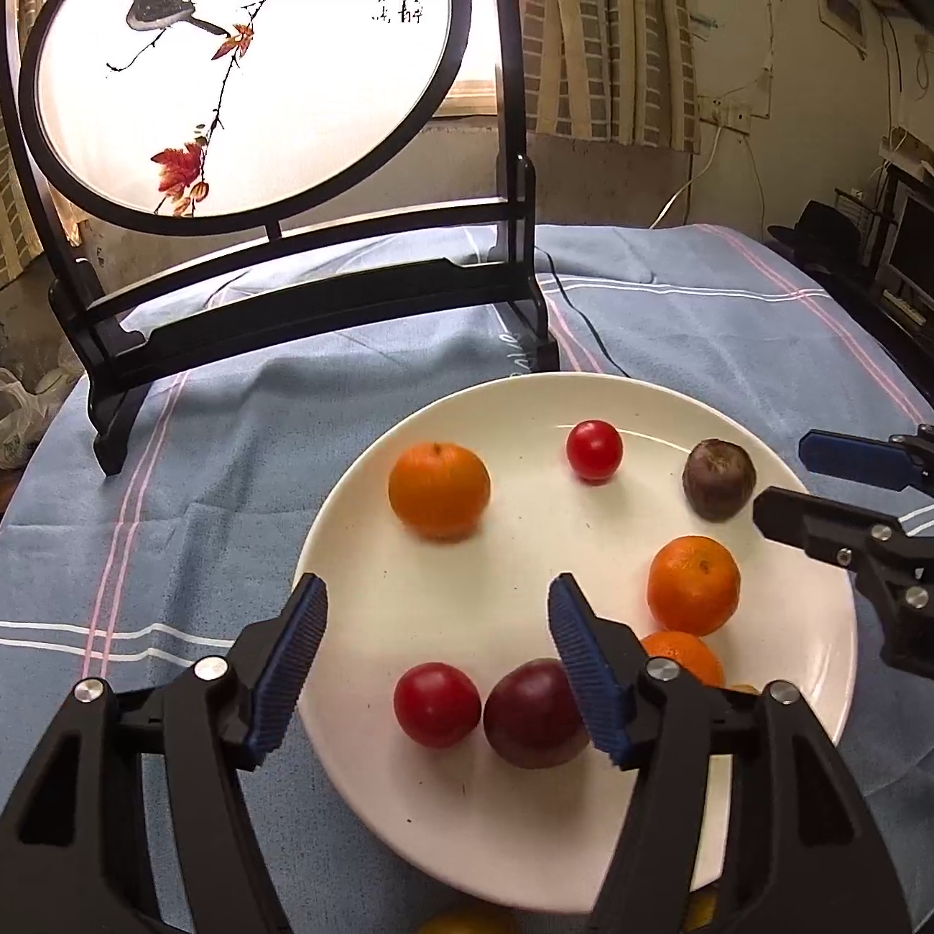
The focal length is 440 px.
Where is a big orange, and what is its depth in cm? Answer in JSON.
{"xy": [440, 491], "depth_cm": 18.7}
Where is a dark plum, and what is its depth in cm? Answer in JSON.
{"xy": [533, 713], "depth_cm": 12.1}
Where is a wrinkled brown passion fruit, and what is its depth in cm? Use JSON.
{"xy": [720, 480], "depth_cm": 18.8}
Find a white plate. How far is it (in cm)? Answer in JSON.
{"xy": [501, 848], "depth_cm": 10.9}
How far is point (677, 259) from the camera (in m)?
0.43
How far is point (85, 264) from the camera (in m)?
0.24
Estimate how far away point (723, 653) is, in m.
0.15
